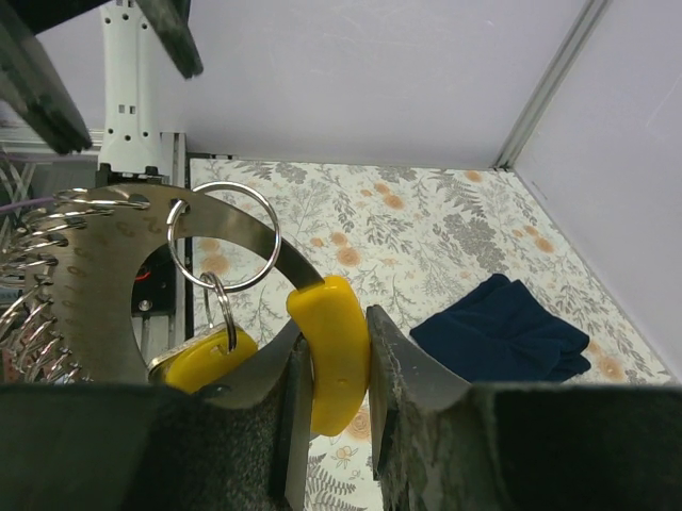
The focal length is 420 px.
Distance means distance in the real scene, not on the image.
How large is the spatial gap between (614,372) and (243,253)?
0.58 metres

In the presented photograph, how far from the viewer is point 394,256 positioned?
682 millimetres

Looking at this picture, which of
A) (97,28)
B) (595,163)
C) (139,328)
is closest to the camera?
(139,328)

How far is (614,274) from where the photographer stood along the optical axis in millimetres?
757

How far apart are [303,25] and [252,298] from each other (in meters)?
0.45

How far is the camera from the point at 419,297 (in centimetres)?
63.3

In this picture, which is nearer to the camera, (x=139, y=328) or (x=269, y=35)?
(x=139, y=328)

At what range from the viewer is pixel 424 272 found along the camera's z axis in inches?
26.48

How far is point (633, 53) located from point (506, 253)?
401 millimetres

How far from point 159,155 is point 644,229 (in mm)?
757

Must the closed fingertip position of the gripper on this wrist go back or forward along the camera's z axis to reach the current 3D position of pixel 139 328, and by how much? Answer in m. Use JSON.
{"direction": "forward", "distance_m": 0.349}

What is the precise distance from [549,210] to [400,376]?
0.92m

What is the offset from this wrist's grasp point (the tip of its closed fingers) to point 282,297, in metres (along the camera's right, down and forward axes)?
(-0.084, 0.033, 0.427)

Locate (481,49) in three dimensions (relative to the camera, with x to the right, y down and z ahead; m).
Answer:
(0.257, -0.399, 0.781)

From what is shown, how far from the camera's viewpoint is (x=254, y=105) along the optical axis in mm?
759

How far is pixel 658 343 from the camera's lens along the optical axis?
0.68 metres

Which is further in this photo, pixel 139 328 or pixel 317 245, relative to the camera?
pixel 317 245

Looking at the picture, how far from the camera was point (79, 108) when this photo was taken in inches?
27.46

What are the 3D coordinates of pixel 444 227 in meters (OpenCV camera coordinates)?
(0.183, -0.060, 0.762)

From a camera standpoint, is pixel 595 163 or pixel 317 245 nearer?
pixel 317 245

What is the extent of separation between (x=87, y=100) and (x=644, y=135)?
93.7 cm

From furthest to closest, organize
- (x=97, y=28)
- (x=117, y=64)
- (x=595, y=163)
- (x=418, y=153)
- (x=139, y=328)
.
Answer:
(x=418, y=153) > (x=595, y=163) > (x=97, y=28) > (x=139, y=328) > (x=117, y=64)

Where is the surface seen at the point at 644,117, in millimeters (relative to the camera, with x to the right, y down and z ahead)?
(504, -241, 694)

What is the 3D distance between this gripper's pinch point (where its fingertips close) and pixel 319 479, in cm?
35.3

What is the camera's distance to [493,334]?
1.876ft

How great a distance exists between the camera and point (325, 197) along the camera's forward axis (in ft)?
2.43

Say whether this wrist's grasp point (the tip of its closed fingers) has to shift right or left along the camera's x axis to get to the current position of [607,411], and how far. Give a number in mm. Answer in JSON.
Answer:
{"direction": "right", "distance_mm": 22}
